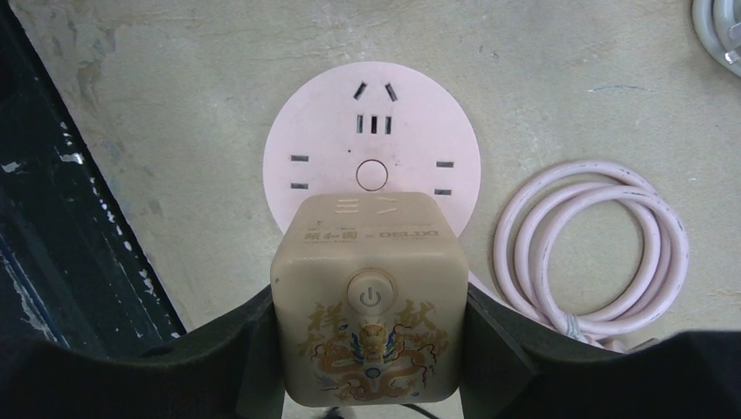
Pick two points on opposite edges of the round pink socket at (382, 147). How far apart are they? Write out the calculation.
Actual span ≈ 9.7 cm
Opposite edges: (265, 145), (479, 149)
Span in pixels = √((479 − 265)² + (149 − 145)²) = 214 px
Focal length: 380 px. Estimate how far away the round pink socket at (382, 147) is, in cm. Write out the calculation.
Depth = focal length × actual span ÷ span in pixels = 380 × 9.7 ÷ 214 = 17.2 cm
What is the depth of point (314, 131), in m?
0.170
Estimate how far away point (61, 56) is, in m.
0.189
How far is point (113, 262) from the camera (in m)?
0.207
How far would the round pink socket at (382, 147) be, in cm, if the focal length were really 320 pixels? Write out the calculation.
Depth = focal length × actual span ÷ span in pixels = 320 × 9.7 ÷ 214 = 14.5 cm
